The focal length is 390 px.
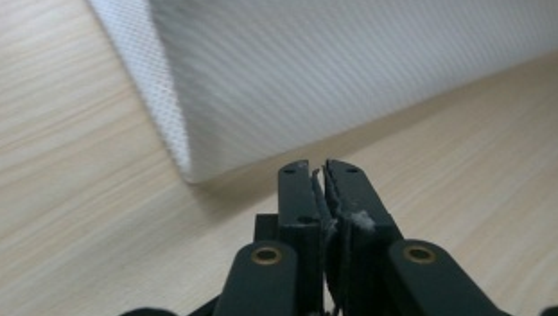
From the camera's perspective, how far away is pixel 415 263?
0.065m

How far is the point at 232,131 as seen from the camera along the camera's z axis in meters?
0.161

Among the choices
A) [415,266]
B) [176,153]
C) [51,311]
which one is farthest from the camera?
[176,153]

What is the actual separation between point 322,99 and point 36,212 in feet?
0.435

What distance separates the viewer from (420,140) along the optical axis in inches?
8.21

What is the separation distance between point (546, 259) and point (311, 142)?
12.5cm

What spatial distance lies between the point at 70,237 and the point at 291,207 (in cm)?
12.3

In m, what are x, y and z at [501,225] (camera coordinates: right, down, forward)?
(0.108, 0.033, 0.186)

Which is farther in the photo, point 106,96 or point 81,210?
point 106,96

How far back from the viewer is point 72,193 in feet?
0.574

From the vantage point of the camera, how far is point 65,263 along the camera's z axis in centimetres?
15.8

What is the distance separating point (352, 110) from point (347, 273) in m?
0.116

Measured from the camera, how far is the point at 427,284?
6.0 cm

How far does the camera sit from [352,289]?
7.6cm

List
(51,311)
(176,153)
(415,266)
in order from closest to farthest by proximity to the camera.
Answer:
(415,266), (51,311), (176,153)

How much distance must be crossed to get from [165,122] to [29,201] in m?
0.068

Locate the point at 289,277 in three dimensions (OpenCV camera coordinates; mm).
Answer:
(2, 20, 64)

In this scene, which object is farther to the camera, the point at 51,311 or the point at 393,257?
the point at 51,311

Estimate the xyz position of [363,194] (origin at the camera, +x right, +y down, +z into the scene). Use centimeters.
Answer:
(1.9, 0.8, 8.7)

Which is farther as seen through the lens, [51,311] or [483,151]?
[483,151]

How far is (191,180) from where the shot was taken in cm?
18.0

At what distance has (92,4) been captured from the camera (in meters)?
0.240

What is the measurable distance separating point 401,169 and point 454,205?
3.1cm
